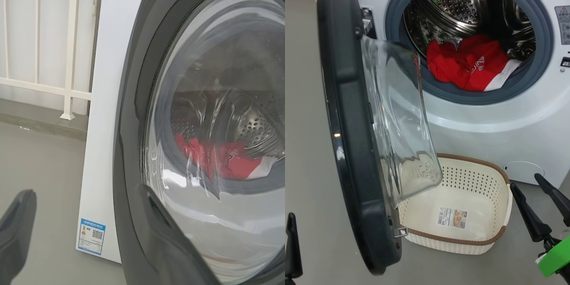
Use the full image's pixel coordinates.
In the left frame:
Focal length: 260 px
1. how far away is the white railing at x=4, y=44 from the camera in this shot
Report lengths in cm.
109.0 cm
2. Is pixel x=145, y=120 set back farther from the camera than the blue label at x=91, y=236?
no
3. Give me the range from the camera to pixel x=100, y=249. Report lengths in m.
0.610 m
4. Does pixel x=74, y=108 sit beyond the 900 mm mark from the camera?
yes
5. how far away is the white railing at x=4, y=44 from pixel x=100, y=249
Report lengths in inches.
39.8 in
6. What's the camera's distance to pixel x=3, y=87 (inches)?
48.1 in
